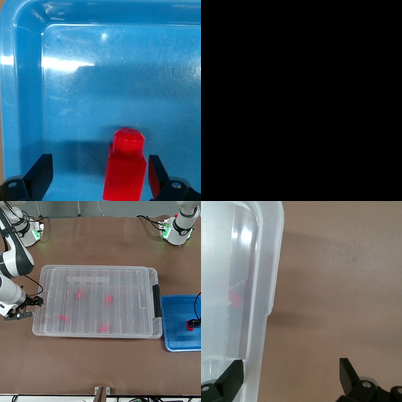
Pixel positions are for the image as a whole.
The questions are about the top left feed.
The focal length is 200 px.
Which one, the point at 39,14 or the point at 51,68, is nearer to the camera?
the point at 39,14

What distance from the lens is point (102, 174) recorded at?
0.190m

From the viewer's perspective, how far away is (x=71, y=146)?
0.186 metres

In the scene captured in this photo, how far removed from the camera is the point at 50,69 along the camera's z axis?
17.6cm

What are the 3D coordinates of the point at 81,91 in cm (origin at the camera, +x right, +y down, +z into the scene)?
(-1.7, -0.8, 17.8)

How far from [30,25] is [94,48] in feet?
0.178

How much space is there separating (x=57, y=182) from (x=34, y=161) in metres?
0.033

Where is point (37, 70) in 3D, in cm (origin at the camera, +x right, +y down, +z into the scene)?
(-5.4, -2.6, 17.2)

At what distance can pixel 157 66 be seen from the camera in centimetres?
17.1

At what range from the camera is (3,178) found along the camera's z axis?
195mm

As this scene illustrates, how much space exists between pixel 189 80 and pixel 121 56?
0.212ft

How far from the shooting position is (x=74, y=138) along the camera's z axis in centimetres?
18.5

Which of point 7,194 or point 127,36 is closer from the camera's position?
point 7,194

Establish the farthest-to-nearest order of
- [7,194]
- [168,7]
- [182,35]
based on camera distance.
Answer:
[182,35] > [168,7] > [7,194]

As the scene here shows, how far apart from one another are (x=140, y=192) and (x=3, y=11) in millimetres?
173

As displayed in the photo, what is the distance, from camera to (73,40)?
171mm

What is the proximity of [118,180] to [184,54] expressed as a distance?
12.2cm

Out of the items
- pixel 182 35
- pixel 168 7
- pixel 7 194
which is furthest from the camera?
pixel 182 35

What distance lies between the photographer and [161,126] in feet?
0.589

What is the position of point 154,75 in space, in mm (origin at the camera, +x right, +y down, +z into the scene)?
(48, -22, 173)

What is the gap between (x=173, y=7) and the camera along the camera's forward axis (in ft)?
0.468

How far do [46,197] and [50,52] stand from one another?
138mm

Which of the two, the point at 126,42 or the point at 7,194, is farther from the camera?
the point at 126,42
